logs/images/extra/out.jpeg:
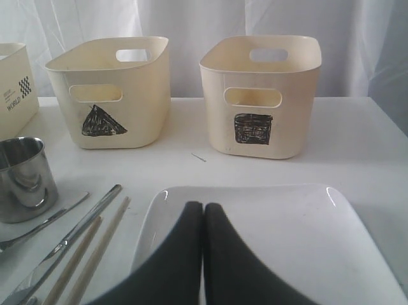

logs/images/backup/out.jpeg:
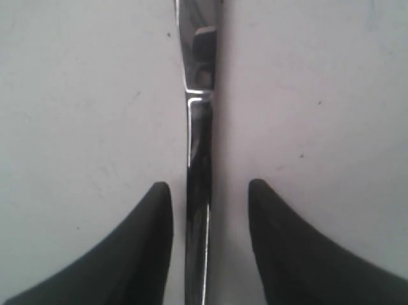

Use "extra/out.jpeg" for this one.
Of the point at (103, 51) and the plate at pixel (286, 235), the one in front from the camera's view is the plate at pixel (286, 235).
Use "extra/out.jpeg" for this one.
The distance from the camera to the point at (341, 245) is 35.3 centimetres.
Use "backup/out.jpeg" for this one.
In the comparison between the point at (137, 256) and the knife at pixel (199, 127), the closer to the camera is the point at (137, 256).
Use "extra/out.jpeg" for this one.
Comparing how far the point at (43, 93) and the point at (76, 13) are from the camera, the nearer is the point at (76, 13).
